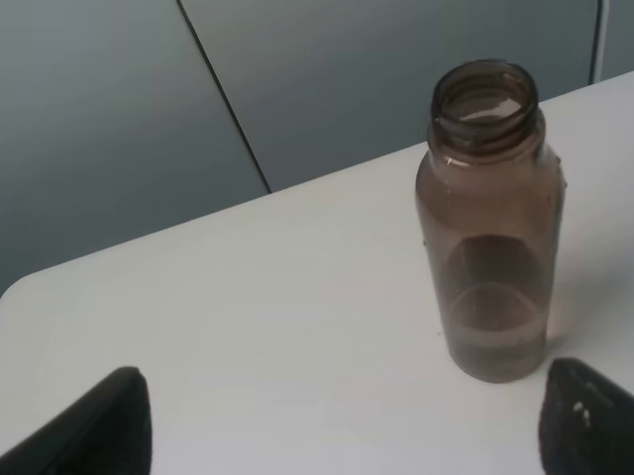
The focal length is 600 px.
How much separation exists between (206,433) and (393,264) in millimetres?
178

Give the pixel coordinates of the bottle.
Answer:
(491, 247)

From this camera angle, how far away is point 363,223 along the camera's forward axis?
483 millimetres

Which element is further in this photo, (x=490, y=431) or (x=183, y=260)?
(x=183, y=260)

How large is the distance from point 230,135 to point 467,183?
43.5cm

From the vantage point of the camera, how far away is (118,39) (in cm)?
54.5

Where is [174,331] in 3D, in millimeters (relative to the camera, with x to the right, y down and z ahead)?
(-112, 68, 458)

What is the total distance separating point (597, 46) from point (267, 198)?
0.45 m

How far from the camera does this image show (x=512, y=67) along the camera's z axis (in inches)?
9.85

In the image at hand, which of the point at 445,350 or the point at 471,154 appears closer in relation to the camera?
the point at 471,154

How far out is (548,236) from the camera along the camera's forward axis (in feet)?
0.91

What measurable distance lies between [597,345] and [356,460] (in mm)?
167

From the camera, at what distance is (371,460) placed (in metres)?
0.37

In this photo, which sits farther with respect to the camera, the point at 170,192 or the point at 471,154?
the point at 170,192

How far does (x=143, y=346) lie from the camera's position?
456 millimetres

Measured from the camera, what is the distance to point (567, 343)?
38.5 cm

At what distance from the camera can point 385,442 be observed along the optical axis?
0.37 m

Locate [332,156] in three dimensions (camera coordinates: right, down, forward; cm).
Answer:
(1.2, -9.9, 70.4)
